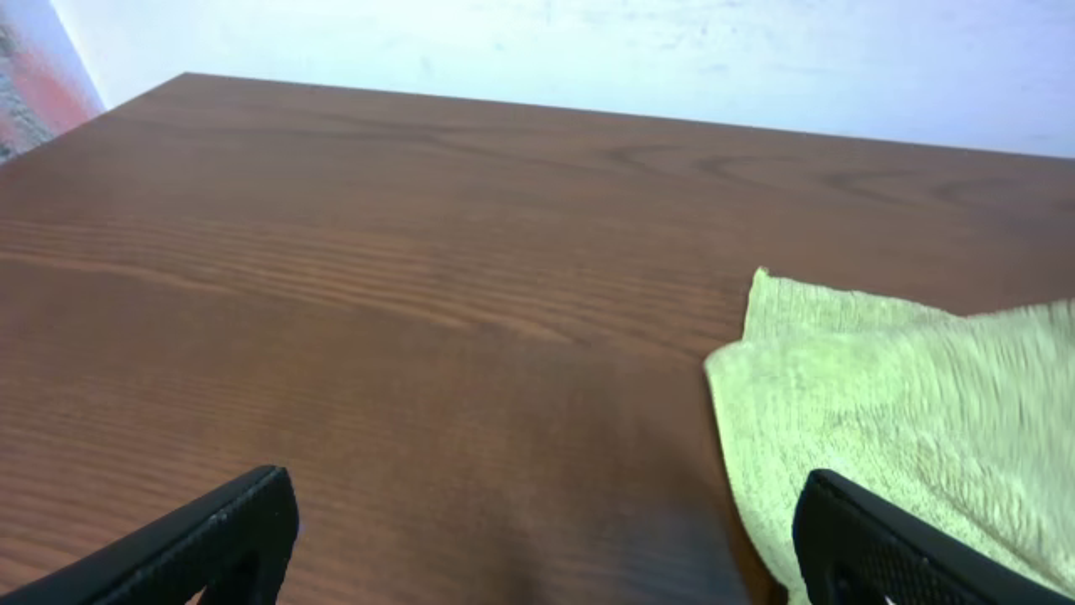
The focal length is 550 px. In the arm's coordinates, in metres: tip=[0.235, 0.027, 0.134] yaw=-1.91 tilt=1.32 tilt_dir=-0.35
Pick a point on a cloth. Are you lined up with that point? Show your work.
Cloth: at (891, 392)
Where the gripper would land, going straight down: below the image
Gap right in the image ≈ 0.195 m
Gap up in the image ≈ 0.143 m
Image right, in the arm's axes = (cos(yaw), sin(yaw)) = (cos(-1.91), sin(-1.91)) = (-0.333, -0.943)
Image up, in the arm's axes = (-sin(yaw), cos(yaw)) = (0.943, -0.333)
Move = gap right × image right + gap up × image up = 0.195 × (-0.333, -0.943) + 0.143 × (0.943, -0.333) = (0.070, -0.232) m
Goal = tip + move = (0.235, 0.027) + (0.070, -0.232) = (0.305, -0.205) m
Distance to move = √(0.070² + (-0.232)²) = 0.242 m
Lined up (within 0.02 m)? 0.242 ≥ 0.02, so no
